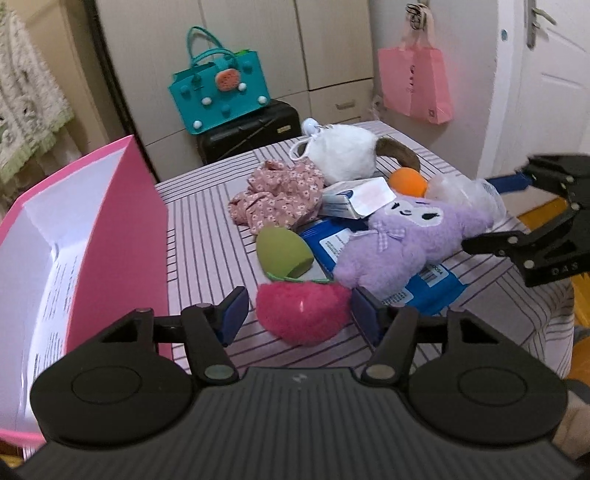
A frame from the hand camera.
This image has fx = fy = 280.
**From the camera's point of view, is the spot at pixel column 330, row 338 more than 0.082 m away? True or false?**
true

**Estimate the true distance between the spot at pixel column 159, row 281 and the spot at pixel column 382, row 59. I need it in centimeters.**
107.3 cm

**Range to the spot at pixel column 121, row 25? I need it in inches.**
23.3 in

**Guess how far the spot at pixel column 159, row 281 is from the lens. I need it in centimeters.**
21.8 cm

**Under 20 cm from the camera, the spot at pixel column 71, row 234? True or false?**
false

